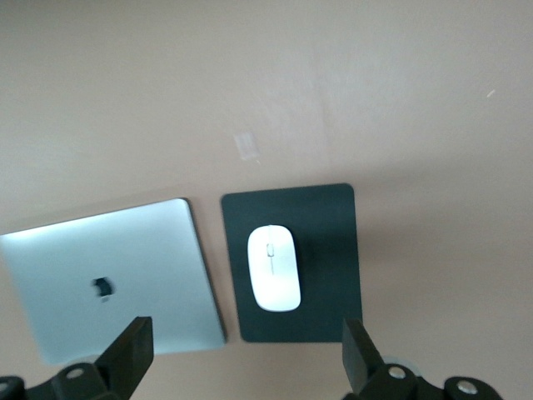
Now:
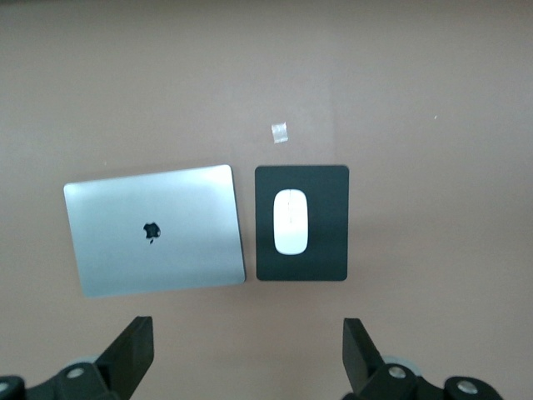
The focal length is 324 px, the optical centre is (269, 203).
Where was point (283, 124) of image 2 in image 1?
[251, 133]
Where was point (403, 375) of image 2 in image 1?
on the gripper
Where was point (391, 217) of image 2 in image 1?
[423, 254]
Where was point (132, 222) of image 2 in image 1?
[79, 277]
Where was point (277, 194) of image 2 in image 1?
[252, 234]
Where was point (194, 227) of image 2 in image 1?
[152, 281]
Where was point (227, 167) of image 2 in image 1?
[181, 201]
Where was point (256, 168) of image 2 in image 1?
[223, 198]
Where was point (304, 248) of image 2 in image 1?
[297, 304]
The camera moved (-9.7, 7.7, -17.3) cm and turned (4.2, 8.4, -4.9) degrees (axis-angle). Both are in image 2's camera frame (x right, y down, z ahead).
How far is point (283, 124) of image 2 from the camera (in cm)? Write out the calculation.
Same point in image 1: (251, 133)
Lens distortion: small
Corrected for the turn = (251, 133) rotated by (-4.2, -8.4, 4.9) degrees = (208, 153)
Shift in x = 208 - 283 = -75 px
Pixels from centre = 208 - 269 = -61 px
Depth = (focal length * move right - pixels from centre * move ahead) / shift = (324 * (-9.7) - (-61) * (-17.3)) / (-75) = (-3142.8 - 1055.3) / (-75) = -4198.1 / (-75) = 56.0 cm
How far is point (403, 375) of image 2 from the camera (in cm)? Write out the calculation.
Same point in image 1: it moves with the camera, so can't triangulate
Estimated depth: about 10.1 cm
